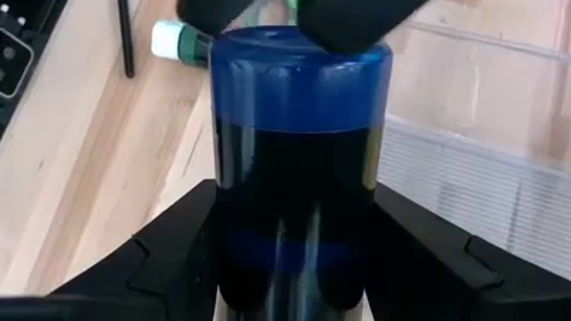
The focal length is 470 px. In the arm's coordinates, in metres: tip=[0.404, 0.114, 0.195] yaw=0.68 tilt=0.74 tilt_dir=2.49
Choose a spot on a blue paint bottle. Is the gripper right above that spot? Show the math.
Blue paint bottle: at (296, 158)
Going straight down, the gripper lands at: (297, 204)
Error right in the image ≈ 0.004 m
Error up in the image ≈ 0.000 m
Image right, in the arm's axes = (cos(yaw), sin(yaw)) = (cos(0.68), sin(0.68)) = (0.778, 0.629)
Image up, in the arm's axes = (-sin(yaw), cos(yaw)) = (-0.629, 0.778)
Move = error right × image right + error up × image up = 0.004 × (0.778, 0.629) + 0.000 × (-0.629, 0.778) = (0.003, 0.003) m
New position = tip + move = (0.404, 0.114) + (0.003, 0.003) = (0.407, 0.117) m
Length of the move = √(0.003² + 0.003²) = 0.004 m
Lined up (within 0.02 m)? 0.004 < 0.02, so yes
